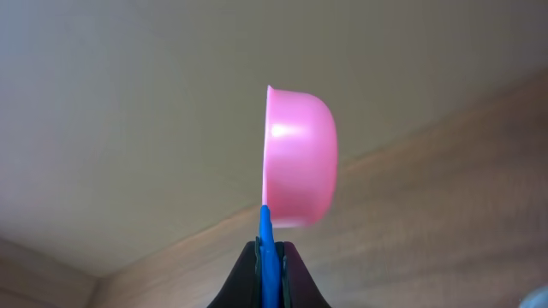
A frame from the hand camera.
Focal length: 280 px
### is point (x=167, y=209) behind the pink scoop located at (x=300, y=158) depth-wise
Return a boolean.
True

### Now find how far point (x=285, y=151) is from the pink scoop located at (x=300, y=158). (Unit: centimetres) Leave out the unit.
0.7

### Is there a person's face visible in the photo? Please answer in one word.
No

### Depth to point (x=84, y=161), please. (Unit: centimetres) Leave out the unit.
54.9

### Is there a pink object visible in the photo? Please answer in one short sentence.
Yes, a smooth, curved pink object is visible.

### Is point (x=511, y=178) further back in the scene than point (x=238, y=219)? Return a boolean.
False

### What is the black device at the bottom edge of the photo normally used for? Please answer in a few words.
Gripping and holding objects.

